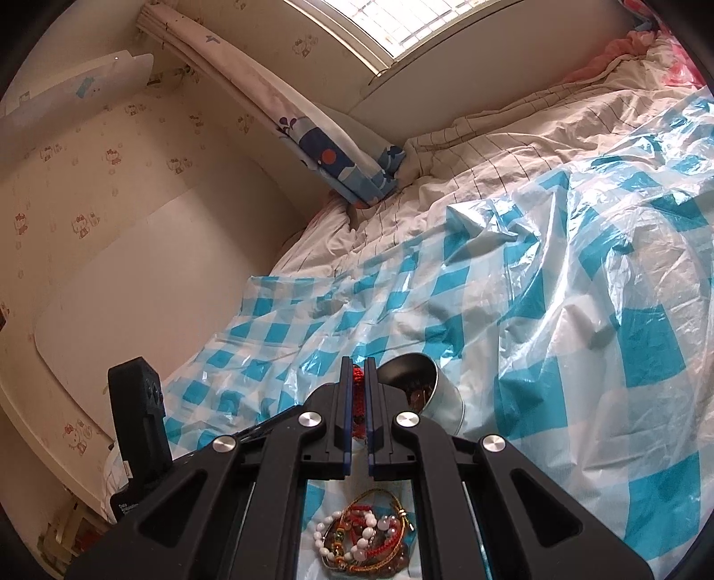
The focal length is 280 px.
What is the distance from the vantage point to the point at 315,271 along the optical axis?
78.5 centimetres

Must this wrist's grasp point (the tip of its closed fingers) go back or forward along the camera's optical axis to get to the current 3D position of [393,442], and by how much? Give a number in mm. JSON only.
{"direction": "back", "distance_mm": 55}

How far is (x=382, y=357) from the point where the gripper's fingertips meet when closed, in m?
0.228

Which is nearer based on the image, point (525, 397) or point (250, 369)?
point (525, 397)

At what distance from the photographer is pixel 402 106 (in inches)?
32.86

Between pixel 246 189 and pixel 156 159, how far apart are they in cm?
49.6

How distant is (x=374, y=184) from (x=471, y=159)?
35.6 cm

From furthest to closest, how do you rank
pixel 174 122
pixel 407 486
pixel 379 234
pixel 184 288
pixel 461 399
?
pixel 174 122
pixel 184 288
pixel 379 234
pixel 461 399
pixel 407 486

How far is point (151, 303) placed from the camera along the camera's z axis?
30.23 inches

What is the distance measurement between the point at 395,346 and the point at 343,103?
1.043m

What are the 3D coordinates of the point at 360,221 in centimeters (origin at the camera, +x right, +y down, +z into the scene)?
(0.7, -26.8, 92.2)

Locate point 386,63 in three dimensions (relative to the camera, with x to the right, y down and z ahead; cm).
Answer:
(11.5, -97.2, 81.7)

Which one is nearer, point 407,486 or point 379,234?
point 407,486

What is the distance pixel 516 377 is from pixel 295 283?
65.2 cm

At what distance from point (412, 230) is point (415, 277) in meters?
0.195

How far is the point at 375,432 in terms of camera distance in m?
0.078

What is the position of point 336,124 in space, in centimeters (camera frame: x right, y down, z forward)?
(-8.2, -65.0, 87.0)

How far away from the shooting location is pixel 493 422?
17.0 cm

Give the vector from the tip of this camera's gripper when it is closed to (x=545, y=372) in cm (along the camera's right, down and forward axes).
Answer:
(13.2, 1.6, 3.0)

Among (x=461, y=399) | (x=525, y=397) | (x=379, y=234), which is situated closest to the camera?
(x=525, y=397)

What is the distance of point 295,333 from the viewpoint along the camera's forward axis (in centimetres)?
62.3

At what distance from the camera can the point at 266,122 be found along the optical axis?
0.858 meters

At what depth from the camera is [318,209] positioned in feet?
4.240

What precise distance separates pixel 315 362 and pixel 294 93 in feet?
3.253

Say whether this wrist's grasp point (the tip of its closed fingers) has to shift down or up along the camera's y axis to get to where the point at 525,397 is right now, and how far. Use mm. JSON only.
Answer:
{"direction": "down", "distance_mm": 33}

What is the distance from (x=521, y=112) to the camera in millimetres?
597

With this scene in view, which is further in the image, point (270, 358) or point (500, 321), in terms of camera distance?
point (270, 358)
